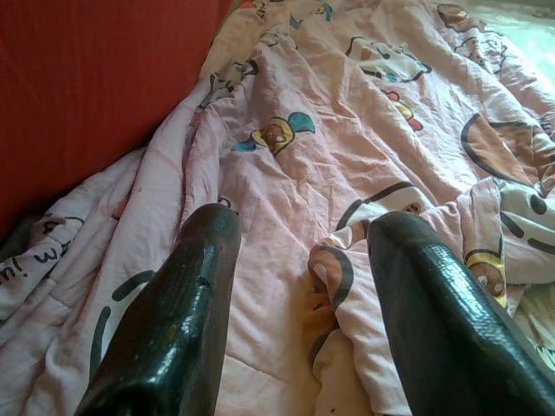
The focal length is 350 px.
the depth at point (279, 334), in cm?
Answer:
34.3 cm
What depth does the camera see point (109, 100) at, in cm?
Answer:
32.8 cm
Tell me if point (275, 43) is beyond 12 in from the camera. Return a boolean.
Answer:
true
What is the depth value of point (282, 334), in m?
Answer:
0.343 m
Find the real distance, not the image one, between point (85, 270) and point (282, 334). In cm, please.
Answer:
19.1 cm
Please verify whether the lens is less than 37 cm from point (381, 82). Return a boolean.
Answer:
false
